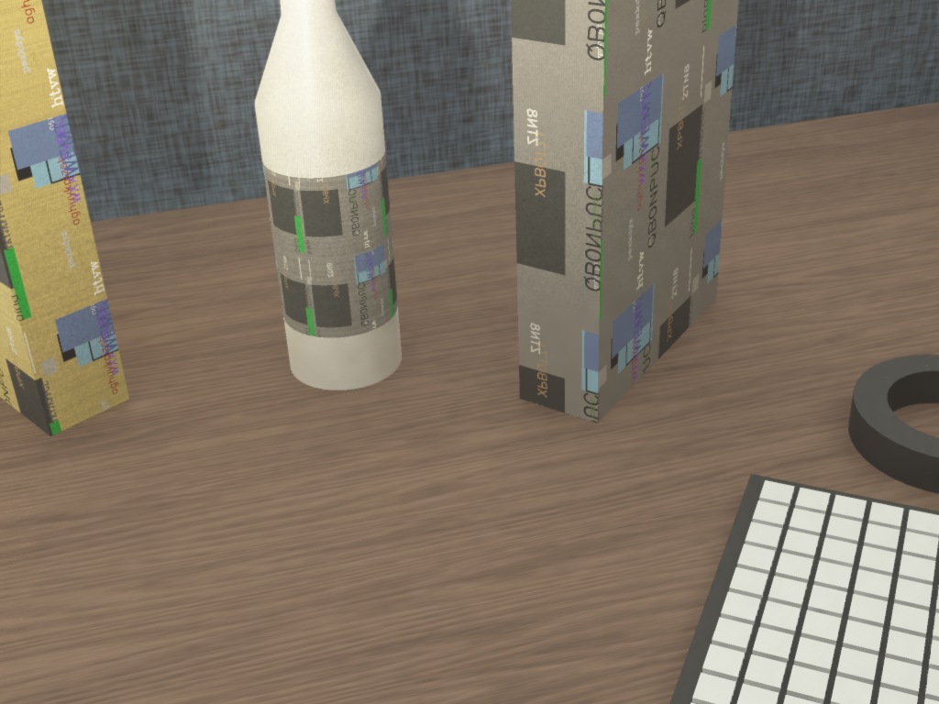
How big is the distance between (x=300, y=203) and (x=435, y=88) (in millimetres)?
420

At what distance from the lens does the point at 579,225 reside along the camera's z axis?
69.1 cm

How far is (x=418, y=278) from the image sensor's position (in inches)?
36.59

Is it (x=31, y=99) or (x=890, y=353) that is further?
(x=890, y=353)

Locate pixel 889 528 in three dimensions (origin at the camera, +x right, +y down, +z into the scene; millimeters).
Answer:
(219, 92, 631)

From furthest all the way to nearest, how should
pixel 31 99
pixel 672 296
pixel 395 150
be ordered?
pixel 395 150, pixel 672 296, pixel 31 99

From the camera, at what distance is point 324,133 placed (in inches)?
27.81

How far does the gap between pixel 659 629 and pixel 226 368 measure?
0.37 meters

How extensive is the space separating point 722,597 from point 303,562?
0.725 ft

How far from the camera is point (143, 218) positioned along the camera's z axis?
104.4 centimetres

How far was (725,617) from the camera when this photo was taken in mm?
583

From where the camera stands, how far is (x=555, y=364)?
29.49 inches

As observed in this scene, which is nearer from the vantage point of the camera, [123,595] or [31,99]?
[123,595]

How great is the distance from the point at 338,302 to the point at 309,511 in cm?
14.3

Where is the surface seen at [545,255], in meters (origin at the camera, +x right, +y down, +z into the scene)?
(0.044, -0.057, 0.714)

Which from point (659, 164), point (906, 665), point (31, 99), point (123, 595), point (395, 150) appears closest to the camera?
point (906, 665)

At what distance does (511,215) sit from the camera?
3.344ft

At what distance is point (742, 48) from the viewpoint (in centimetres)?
117.7

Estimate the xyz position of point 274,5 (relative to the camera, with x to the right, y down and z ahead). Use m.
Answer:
(-0.167, -0.297, 1.042)

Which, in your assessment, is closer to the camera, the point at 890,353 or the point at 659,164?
the point at 659,164

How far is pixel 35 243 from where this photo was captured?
2.330 ft

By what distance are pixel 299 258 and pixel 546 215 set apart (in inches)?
6.28

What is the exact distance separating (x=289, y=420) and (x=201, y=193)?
0.41m
